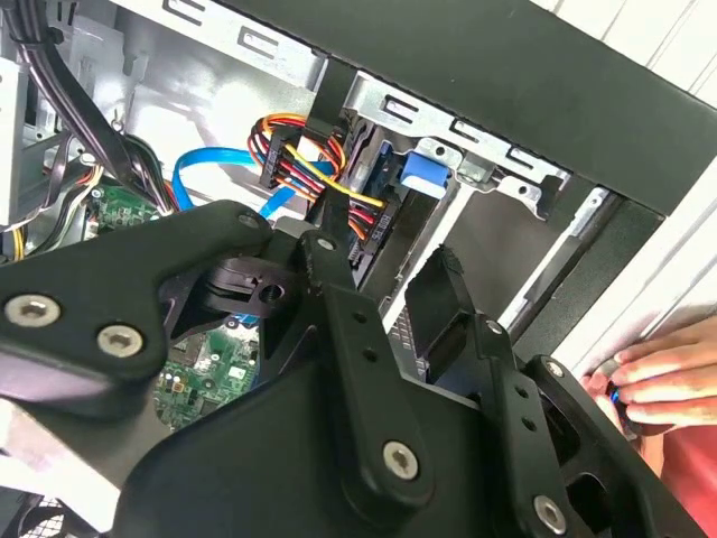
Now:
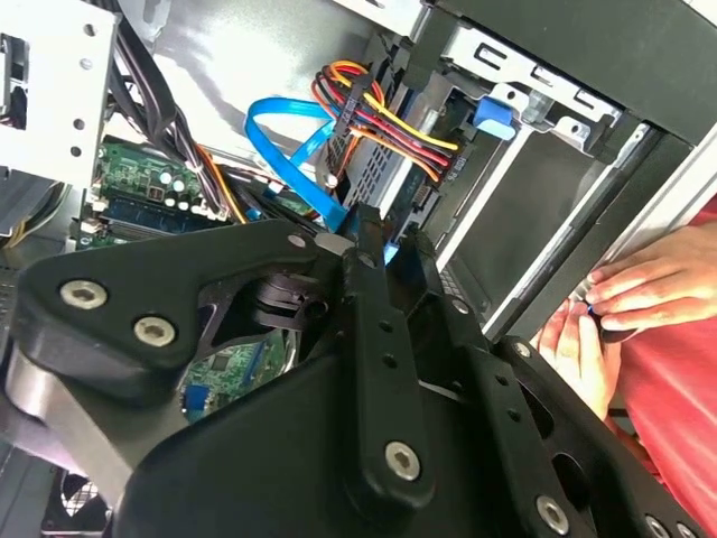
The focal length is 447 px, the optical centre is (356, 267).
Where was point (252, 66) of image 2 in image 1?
[245, 119]
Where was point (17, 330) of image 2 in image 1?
out of view
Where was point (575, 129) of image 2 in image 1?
[523, 190]
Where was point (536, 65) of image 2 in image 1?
[454, 119]
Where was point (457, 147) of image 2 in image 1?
[382, 204]
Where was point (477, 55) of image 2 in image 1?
[385, 107]
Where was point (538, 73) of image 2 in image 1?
[458, 128]
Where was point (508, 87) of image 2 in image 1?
[435, 142]
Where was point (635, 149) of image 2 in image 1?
[594, 216]
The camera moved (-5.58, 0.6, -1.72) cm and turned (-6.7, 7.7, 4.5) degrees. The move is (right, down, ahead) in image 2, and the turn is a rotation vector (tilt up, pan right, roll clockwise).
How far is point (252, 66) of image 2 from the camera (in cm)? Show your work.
Match in image 1: (245, 119)
Lens distortion: small
Corrected for the turn = (245, 119) rotated by (6.7, -7.7, -4.5) degrees = (157, 62)
Disparity in x = 157 - 252 = -95 px
Pixels from centre = 157 - 356 = -199 px
Depth = (focal length * move right - pixels from centre * move ahead) / disparity = (447 * (-5.58) - (-199) * (-1.72)) / (-95) = (-2494.26 - 342.28) / (-95) = -2836.54 / (-95) = 29.9 cm
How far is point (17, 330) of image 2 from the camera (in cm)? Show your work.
Match in image 1: out of view, so can't triangulate
Depth ~ 6.3 cm
